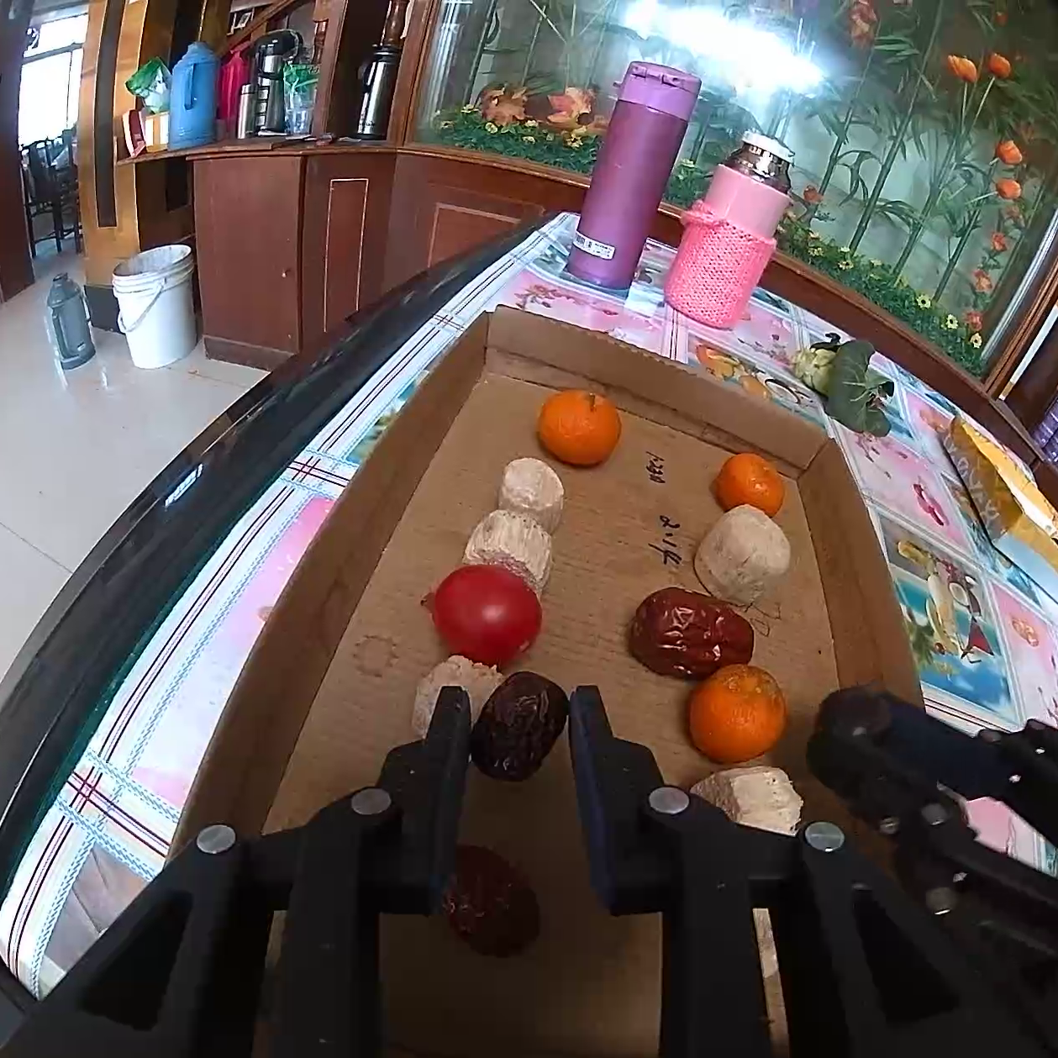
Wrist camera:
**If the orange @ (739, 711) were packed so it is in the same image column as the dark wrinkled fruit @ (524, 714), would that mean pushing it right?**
no

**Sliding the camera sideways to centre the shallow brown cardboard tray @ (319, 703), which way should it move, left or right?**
left

